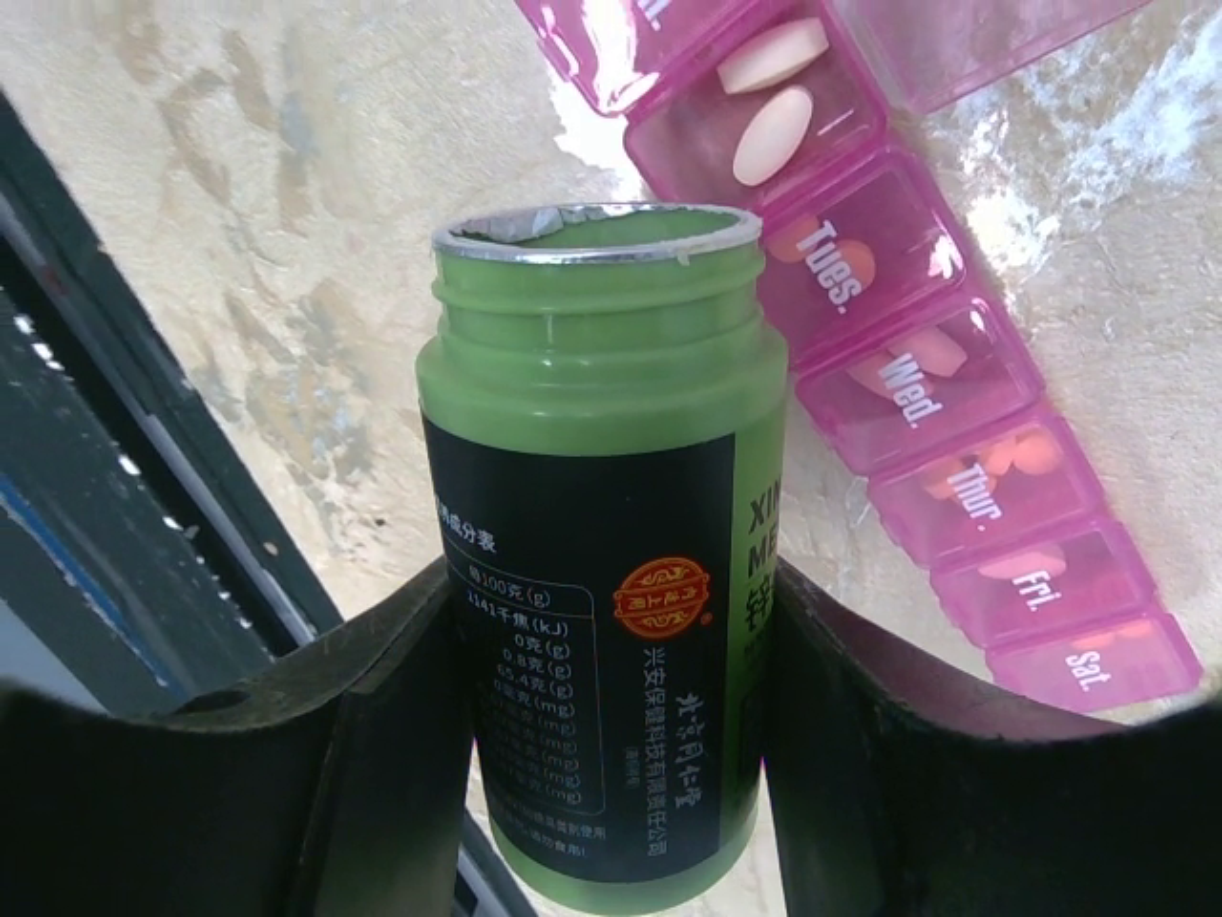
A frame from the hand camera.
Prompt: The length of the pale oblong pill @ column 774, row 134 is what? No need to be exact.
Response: Around 19mm, longest side.

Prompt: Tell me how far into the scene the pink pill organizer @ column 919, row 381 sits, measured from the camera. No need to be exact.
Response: Looks like 143mm.

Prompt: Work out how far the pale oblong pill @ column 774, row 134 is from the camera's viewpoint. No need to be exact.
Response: The camera is 126mm from the pale oblong pill @ column 774, row 134.

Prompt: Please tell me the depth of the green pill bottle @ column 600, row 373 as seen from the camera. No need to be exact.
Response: Roughly 82mm.

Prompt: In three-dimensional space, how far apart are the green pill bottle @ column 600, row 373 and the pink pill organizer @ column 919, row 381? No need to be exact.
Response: Roughly 85mm.

